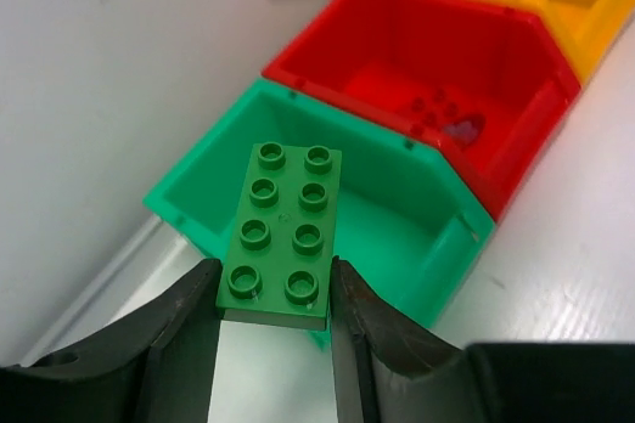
The width across the green square lego at [276, 277] works out to 2.9 centimeters.
The green square lego at [276, 277] appears at a camera distance of 13.4 centimeters.
